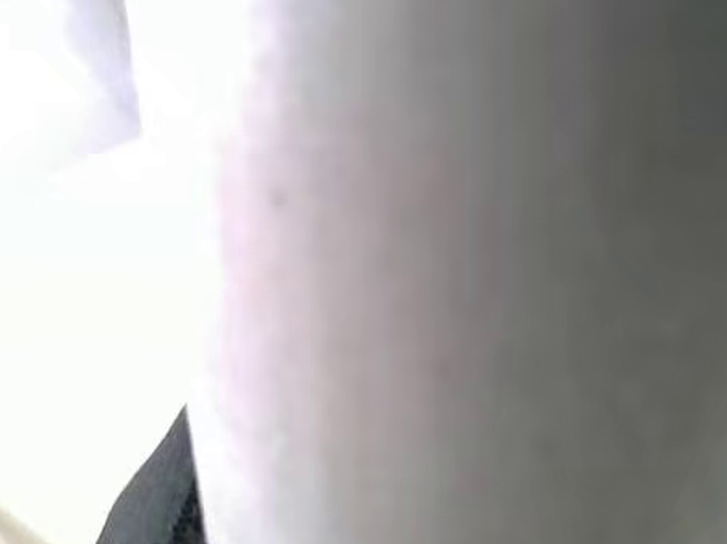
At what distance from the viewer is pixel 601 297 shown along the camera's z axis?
0.150 feet

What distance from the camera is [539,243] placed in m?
0.044

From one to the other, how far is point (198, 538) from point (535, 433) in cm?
3.5

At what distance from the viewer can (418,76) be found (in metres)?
0.041

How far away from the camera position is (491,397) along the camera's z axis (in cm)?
4.8

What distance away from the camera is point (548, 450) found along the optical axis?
50 mm

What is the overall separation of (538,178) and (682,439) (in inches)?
1.01

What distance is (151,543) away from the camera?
0.061 meters

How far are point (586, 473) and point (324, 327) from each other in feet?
0.078

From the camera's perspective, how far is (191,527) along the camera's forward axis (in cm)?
6.3

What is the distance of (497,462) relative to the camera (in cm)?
5.1

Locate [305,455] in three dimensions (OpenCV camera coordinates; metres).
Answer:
(-0.005, 0.015, 0.054)

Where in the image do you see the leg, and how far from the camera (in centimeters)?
(510, 284), 4.5 centimeters

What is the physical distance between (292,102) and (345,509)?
33 millimetres

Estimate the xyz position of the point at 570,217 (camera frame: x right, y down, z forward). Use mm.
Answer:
(14, -4, 44)
